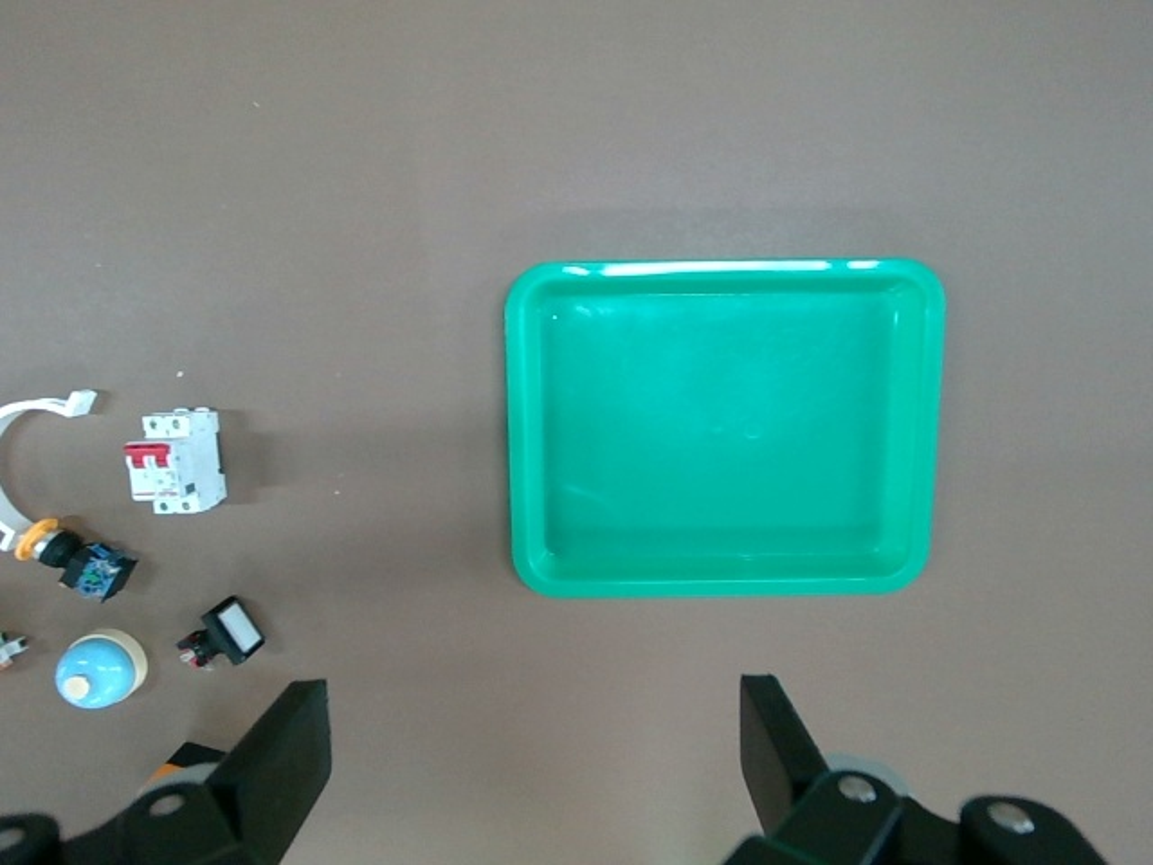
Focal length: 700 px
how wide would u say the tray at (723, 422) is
Roughly 33.4 centimeters
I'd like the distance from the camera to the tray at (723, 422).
Roughly 56.4 centimeters
